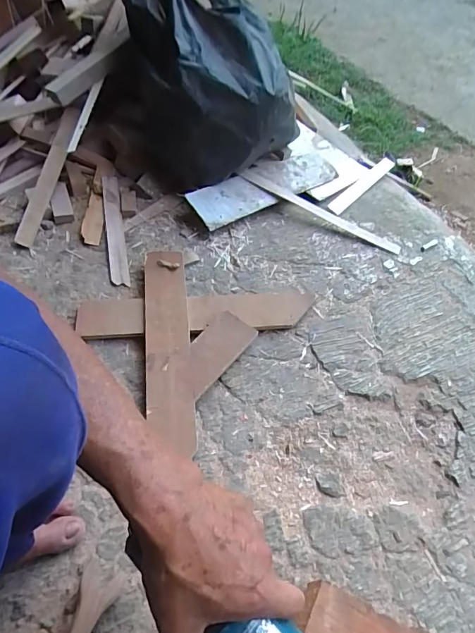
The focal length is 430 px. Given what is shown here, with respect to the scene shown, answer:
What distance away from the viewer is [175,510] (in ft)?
0.941

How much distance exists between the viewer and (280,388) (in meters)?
0.606

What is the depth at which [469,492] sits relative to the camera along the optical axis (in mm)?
537

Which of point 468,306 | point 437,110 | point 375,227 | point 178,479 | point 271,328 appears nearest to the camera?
point 178,479

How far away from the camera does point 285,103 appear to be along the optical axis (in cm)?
76.7

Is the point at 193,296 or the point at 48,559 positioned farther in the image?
the point at 193,296

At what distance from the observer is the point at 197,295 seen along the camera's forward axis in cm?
67.9

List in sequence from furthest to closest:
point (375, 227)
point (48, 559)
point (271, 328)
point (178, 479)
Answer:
1. point (375, 227)
2. point (271, 328)
3. point (48, 559)
4. point (178, 479)

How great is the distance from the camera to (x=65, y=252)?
2.327ft

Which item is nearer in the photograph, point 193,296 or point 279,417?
point 279,417

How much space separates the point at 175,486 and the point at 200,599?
2.93 inches

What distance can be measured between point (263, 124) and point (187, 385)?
47.0 centimetres

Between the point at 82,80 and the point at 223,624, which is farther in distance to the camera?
the point at 82,80

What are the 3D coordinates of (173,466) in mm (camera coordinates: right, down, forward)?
(-46, 107, 305)

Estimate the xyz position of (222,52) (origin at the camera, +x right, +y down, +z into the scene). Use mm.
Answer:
(-24, -422, 689)

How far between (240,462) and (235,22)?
68.1 cm

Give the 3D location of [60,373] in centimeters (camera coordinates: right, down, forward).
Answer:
(-7.5, 2.4, 18.1)

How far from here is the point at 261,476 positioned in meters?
0.534

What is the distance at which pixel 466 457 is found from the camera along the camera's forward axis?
1.848 feet

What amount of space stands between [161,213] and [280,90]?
29.3cm

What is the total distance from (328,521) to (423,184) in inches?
36.13

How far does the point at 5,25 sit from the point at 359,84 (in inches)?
42.16

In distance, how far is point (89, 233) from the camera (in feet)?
2.431
